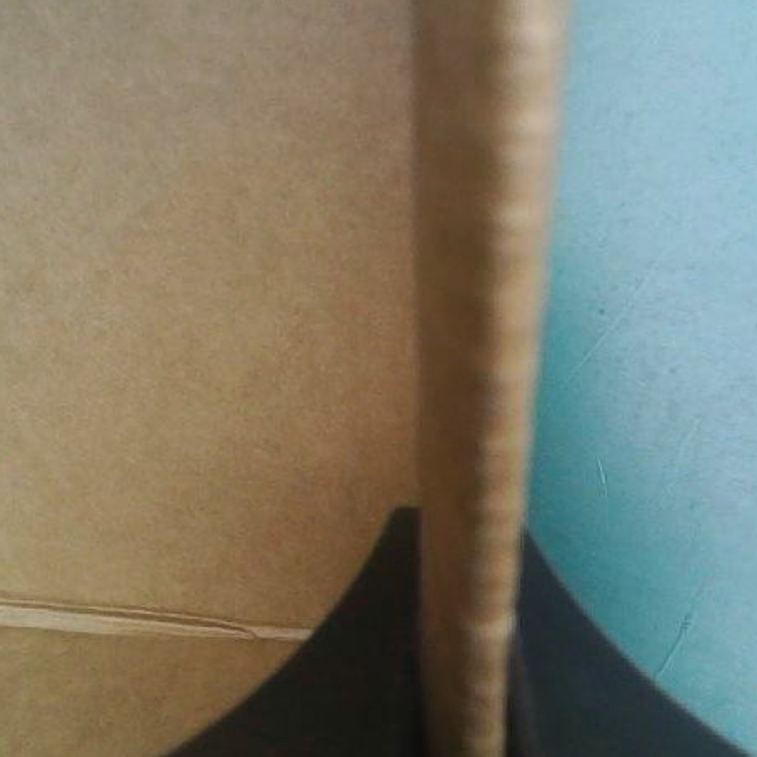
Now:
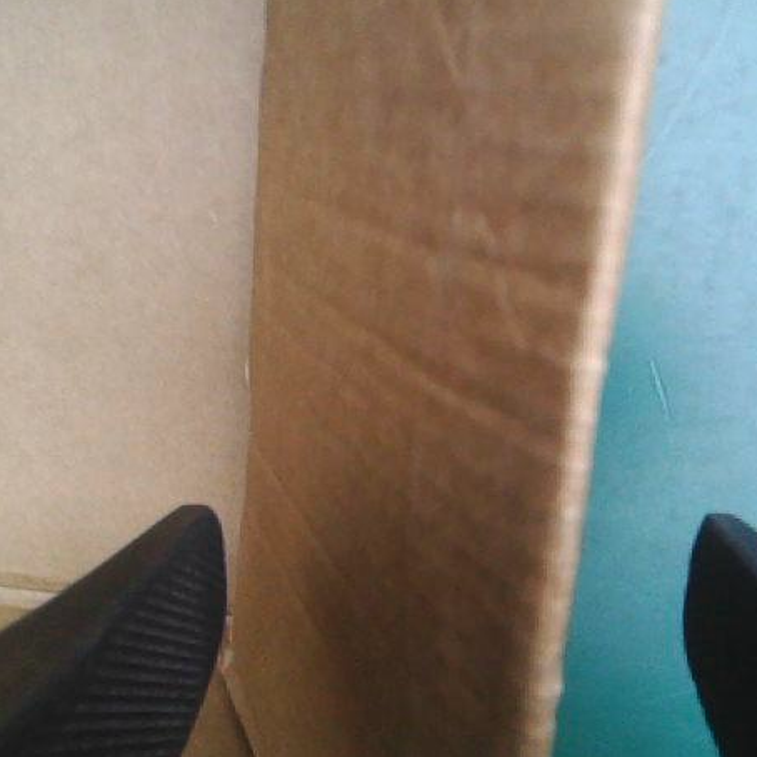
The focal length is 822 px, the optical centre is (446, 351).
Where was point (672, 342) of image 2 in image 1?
[611, 447]
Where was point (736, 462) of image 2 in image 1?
[648, 532]
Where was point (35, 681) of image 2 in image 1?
on the gripper
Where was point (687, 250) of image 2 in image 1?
[623, 392]
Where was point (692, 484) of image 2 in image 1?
[619, 543]
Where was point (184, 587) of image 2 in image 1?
on the gripper
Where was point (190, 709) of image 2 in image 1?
on the gripper
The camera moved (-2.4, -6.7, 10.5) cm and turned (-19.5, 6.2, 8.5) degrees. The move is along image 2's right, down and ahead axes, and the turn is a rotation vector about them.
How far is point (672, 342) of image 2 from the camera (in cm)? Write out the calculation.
Match in image 1: (611, 447)
Lens distortion: small
With the camera's turn undone = (611, 447) rotated by (19.5, -6.2, -8.5) degrees = (514, 146)
Parallax in y = 146 - 342 = -196 px
Pixels from centre = 146 - 351 = -205 px
Depth = (focal length * move down - pixels from centre * move ahead) / parallax = (822 * (-6.7) - (-205) * 10.5) / (-196) = (-5507.4 - (-2152.5)) / (-196) = -3354.9 / (-196) = 17.1 cm
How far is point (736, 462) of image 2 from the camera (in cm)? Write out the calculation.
Match in image 1: (648, 532)
Lens distortion: small
With the camera's turn undone = (648, 532) rotated by (19.5, -6.2, -8.5) degrees = (557, 224)
Parallax in y = 224 - 462 = -238 px
Pixels from centre = 224 - 351 = -127 px
Depth = (focal length * move down - pixels from centre * move ahead) / parallax = (822 * (-6.7) - (-127) * 10.5) / (-238) = (-5507.4 - (-1333.5)) / (-238) = -4173.9 / (-238) = 17.5 cm
